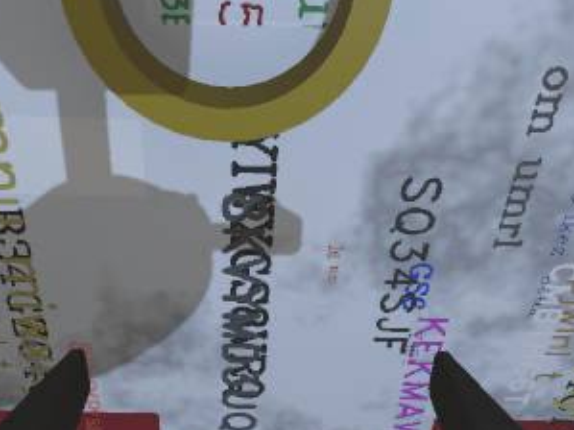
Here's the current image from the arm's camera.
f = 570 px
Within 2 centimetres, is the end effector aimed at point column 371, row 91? nope
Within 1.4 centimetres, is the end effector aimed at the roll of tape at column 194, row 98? nope
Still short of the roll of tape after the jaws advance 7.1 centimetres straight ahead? yep
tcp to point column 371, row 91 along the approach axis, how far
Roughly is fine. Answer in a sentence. Point column 371, row 91 is 13 centimetres ahead.
